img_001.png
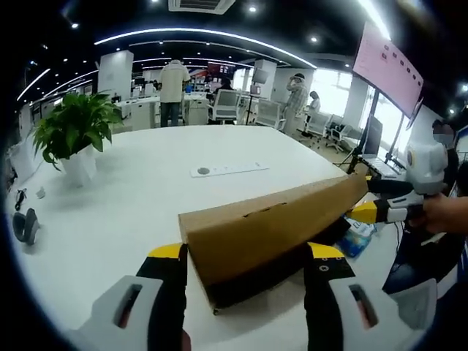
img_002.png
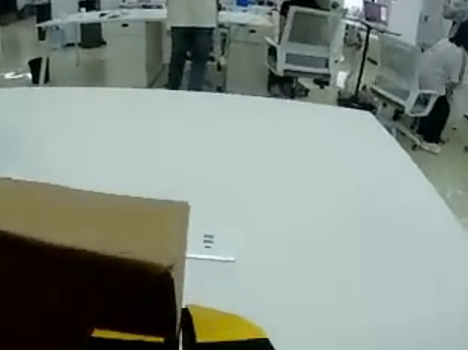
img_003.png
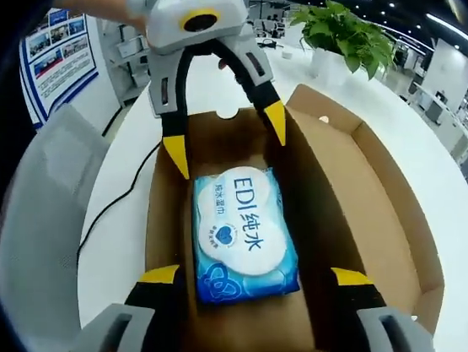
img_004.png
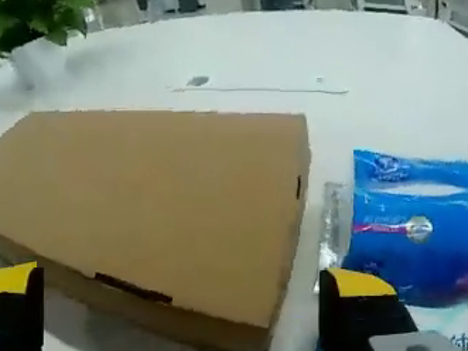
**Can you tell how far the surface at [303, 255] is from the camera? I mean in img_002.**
1.4 ft.

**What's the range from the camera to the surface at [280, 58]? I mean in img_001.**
Around 14.4 ft.

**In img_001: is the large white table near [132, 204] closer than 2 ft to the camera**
yes

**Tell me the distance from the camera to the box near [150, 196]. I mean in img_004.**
Roughly 0.5 ft from the viewpoint.

